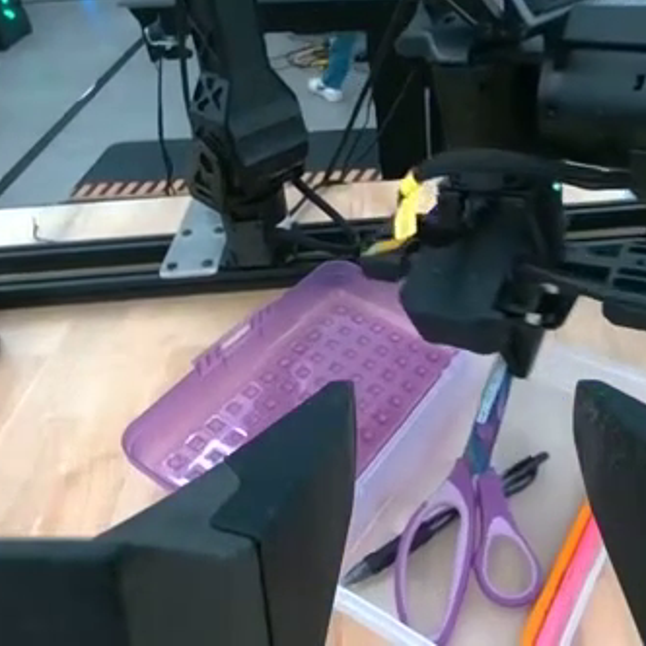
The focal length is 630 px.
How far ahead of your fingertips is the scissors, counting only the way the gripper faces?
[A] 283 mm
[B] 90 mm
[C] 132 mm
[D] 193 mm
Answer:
D
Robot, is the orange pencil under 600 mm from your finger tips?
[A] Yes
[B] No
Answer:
A
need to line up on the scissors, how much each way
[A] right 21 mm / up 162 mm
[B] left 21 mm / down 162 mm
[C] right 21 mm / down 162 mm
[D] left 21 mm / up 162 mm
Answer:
C
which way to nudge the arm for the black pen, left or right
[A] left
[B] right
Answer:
B
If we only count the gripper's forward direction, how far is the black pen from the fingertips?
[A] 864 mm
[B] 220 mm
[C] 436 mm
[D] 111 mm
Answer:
B
